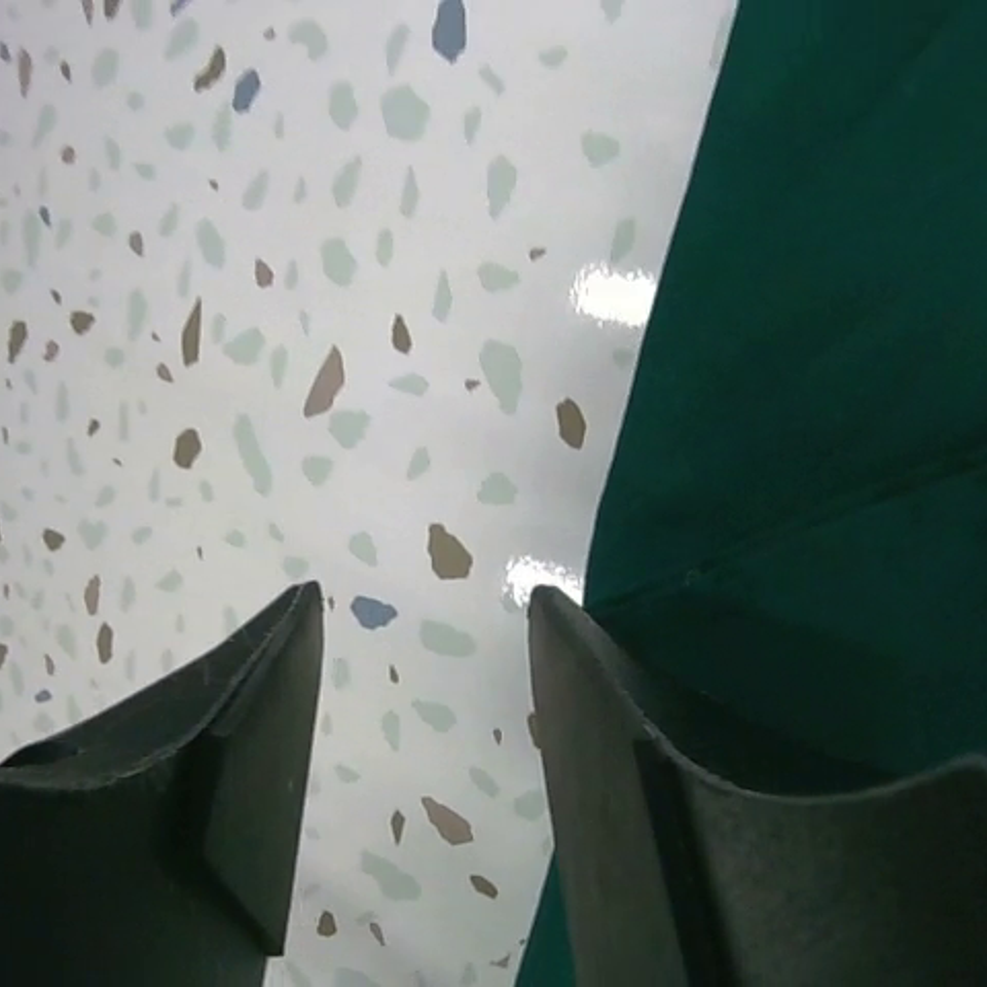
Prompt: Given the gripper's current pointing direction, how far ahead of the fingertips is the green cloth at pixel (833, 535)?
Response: 1.2 in ahead.

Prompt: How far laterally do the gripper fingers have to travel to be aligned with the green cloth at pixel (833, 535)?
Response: About 3.6 in to the right.

